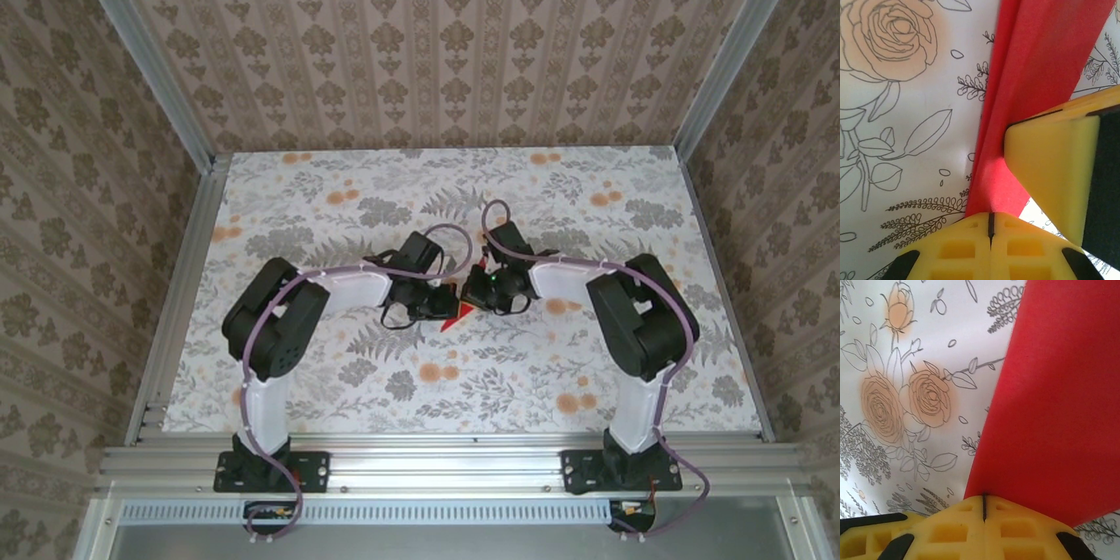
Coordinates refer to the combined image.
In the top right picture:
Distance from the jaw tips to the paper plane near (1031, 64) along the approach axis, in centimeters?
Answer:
2.3
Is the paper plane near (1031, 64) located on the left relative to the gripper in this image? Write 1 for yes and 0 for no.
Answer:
0
